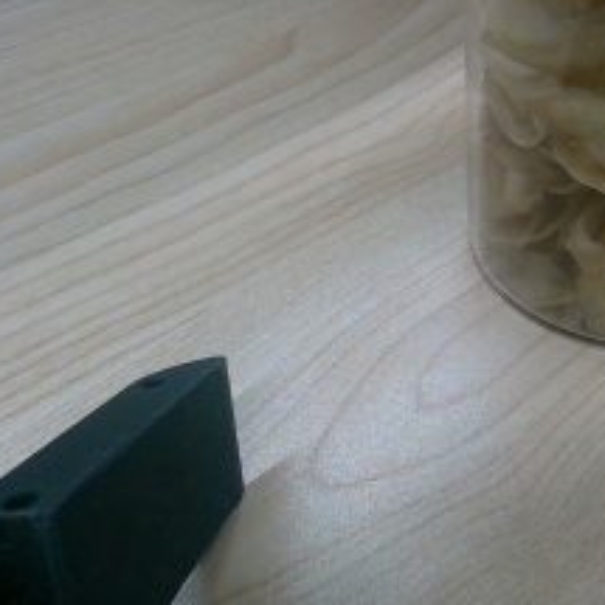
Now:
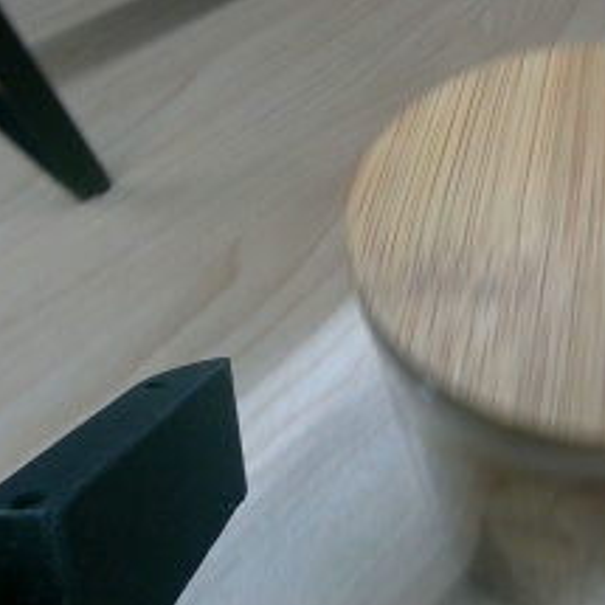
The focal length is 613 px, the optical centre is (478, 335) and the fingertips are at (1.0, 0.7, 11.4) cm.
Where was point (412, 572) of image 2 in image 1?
[453, 293]
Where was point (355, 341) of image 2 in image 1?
[409, 111]
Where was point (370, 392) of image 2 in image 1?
[420, 149]
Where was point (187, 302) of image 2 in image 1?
[238, 66]
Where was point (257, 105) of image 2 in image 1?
out of view
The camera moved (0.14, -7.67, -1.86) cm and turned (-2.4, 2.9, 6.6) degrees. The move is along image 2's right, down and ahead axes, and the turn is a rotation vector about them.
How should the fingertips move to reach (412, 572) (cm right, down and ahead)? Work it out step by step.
In image 1: (453, 293)
Lens distortion: small
With the camera's turn undone = (453, 293) rotated by (2.4, -2.9, -6.6) degrees = (416, 272)
Shift in y = 272 − 572 = -300 px
Pixels from centre = 272 − 335 = -63 px
Depth = (focal length × move down − pixels from centre × move ahead) / shift = (613 × (-7.67) − (-63) × (-1.86)) / (-300) = (-4701.71 − 117.18) / (-300) = -4818.89 / (-300) = 16.1 cm
Right of the camera = (x − centre x) × depth / focal length = (412 − 478) × 16.1 / 613 = -1.7 cm
Down from the camera = (y − centre y) × depth / focal length = (572 − 335) × 16.1 / 613 = 6.2 cm
Offset = (right, down, depth) − fingertips = (-1.7, 6.2, 16.1) − (1.0, 0.7, 11.4) = (-2.7, 5.5, 4.7) cm
Would closing now pinch that exact spot? no
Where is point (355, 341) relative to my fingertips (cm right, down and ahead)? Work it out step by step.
In image 1: (409, 111)
Lens distortion: small
With the camera's turn undone = (409, 111) rotated by (2.4, -2.9, -6.6) degrees = (349, 91)
Shift in y = 91 − 341 = -250 px
Pixels from centre = 91 − 335 = -244 px
Depth = (focal length × move down − pixels from centre × move ahead) / shift = (613 × (-7.67) − (-244) × (-1.86)) / (-250) = (-4701.71 − 453.84) / (-250) = -5155.55 / (-250) = 20.6 cm
Right of the camera = (x − centre x) × depth / focal length = (355 − 478) × 20.6 / 613 = -4.1 cm
Down from the camera = (y − centre y) × depth / focal length = (341 − 335) × 20.6 / 613 = 0.2 cm
Offset = (right, down, depth) − fingertips = (-4.1, 0.2, 20.6) − (1.0, 0.7, 11.4) = (-5.1, -0.5, 9.2) cm
Would closing now pinch that exact spot? no
